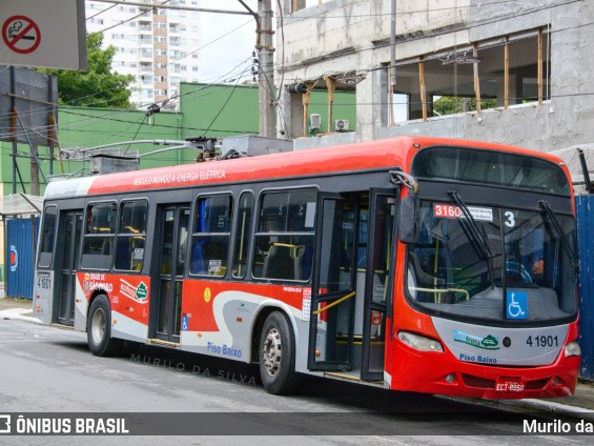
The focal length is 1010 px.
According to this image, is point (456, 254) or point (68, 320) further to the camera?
point (68, 320)

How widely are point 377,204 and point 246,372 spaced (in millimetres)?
5375

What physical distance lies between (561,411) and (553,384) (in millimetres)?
965

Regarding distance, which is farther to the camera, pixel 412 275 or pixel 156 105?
pixel 156 105

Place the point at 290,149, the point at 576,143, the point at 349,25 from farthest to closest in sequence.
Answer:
the point at 349,25 > the point at 576,143 > the point at 290,149

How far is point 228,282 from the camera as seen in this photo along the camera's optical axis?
46.3ft

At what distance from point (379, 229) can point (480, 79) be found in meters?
17.0

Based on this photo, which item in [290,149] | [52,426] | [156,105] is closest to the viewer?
[52,426]

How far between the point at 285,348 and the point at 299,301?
0.64m

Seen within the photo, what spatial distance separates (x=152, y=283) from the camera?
1610cm

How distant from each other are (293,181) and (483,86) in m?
16.6

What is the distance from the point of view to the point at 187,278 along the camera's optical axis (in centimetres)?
1525

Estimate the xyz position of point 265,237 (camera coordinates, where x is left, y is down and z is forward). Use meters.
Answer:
(0.42, 0.19, 13.39)

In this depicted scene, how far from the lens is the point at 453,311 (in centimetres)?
1083

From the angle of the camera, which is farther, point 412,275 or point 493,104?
point 493,104

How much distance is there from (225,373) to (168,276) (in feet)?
5.91

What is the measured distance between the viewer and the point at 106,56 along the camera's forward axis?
68.5 meters

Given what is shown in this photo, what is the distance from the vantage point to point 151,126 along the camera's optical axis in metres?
49.9

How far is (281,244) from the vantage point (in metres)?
13.0

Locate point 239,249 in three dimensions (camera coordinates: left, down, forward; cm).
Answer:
(80, 37, 1398)

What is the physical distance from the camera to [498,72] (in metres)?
26.0

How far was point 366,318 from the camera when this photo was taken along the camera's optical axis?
1129cm

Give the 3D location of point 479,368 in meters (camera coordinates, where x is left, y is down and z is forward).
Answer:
(-1.97, 1.57, 10.83)
